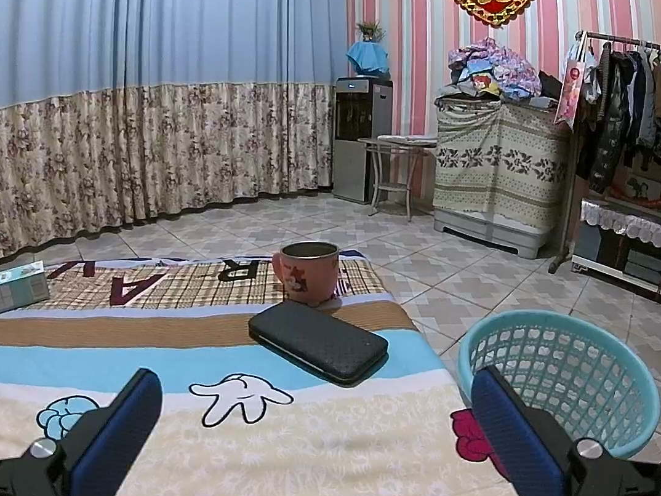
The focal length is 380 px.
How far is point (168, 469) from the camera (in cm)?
25.0
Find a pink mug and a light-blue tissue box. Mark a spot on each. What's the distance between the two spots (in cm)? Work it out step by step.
Pink mug: pixel (309, 271), depth ≈ 48.5 cm
Light-blue tissue box: pixel (18, 290), depth ≈ 45.8 cm
Difference across the image ≈ 45.6 cm
Depth difference = 48.5 − 45.8 = 2.7 cm
Distance = √(difference across the image² + depth difference²) = √(45.6² + 2.7²) = 45.7 cm
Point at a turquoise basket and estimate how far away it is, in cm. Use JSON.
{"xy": [560, 384], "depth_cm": 43.0}
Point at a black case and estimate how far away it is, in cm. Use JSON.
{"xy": [318, 342], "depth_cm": 40.5}
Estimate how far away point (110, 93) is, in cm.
201.6
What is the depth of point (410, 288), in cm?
165.3
